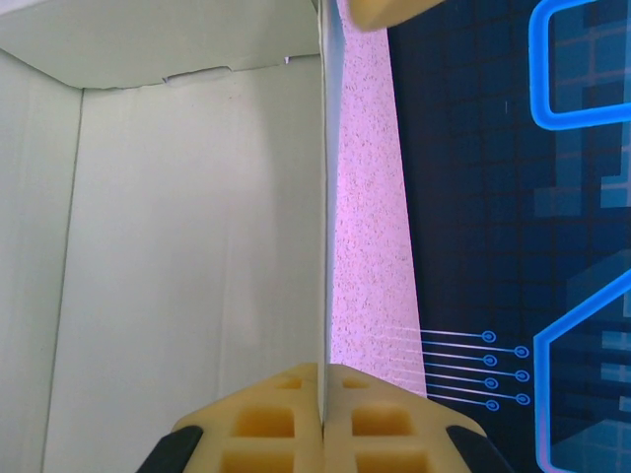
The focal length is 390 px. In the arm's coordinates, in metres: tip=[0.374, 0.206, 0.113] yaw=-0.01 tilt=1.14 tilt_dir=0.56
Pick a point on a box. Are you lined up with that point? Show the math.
Box: at (170, 127)
Going straight down, the gripper lands at: (131, 350)
Gap right in the image ~ 0.006 m
Gap up in the image ~ 0.076 m
Image right, in the arm's axes = (cos(yaw), sin(yaw)) = (cos(-0.01), sin(-0.01)) = (1.000, -0.010)
Image up, in the arm's axes = (-sin(yaw), cos(yaw)) = (0.010, 1.000)
Move = gap right * image right + gap up * image up = 0.006 * (1.000, -0.010) + 0.076 * (0.010, 1.000) = (0.007, 0.076) m
New position = tip + move = (0.374, 0.206) + (0.007, 0.076) = (0.381, 0.282) m
Length of the move = sqrt(0.007**2 + 0.076**2) = 0.076 m
Lined up (within 0.02 m)? 0.076 >= 0.02, so no
